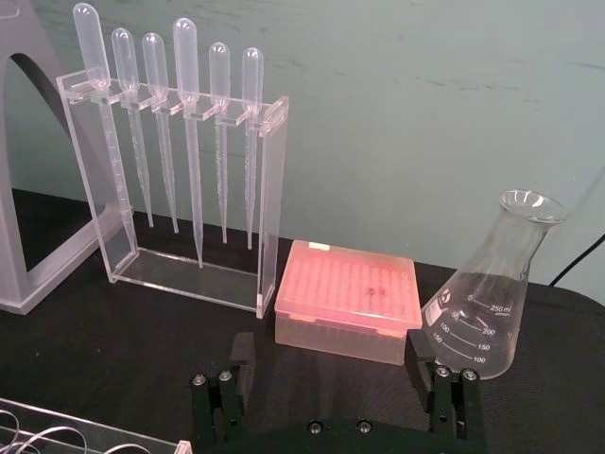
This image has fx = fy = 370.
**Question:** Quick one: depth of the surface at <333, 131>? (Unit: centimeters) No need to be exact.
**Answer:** 60

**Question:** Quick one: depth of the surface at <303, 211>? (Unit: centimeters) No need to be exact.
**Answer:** 71

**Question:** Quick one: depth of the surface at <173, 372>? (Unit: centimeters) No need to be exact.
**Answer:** 30

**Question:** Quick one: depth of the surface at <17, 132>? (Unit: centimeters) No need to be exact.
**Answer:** 78

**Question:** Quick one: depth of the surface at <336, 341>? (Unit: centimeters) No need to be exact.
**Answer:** 28

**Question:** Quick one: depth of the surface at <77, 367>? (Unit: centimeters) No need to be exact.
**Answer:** 29

